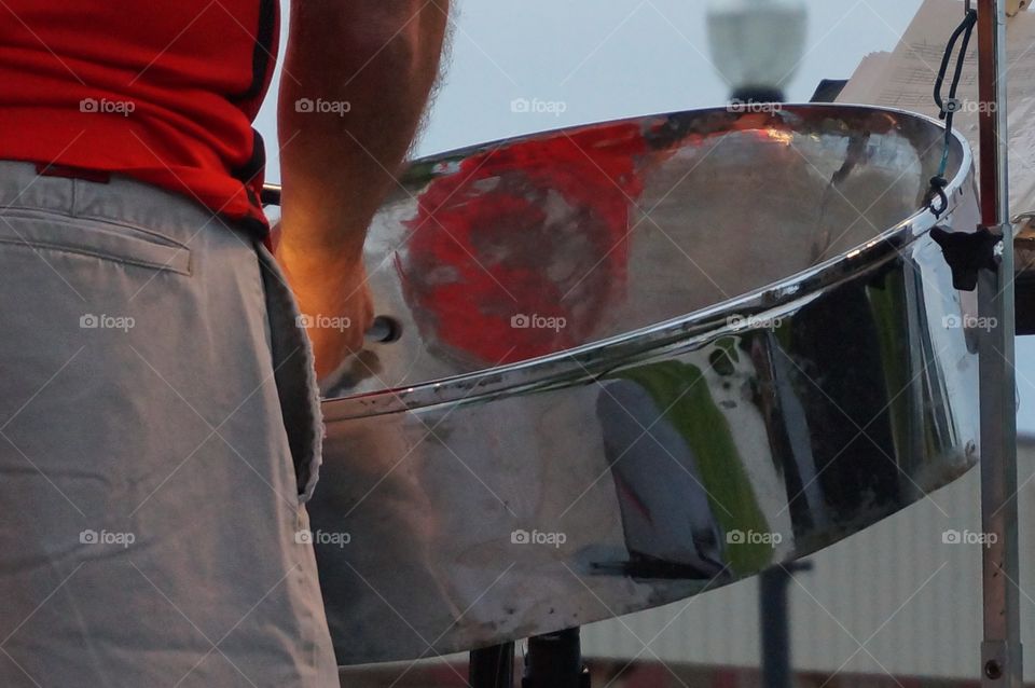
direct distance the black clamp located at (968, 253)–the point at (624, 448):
0.33 m
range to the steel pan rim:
1.49 m
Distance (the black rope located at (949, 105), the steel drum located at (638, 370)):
0.41 m
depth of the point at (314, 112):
1.31 m
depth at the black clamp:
1.61 m
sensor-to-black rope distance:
1.70 m
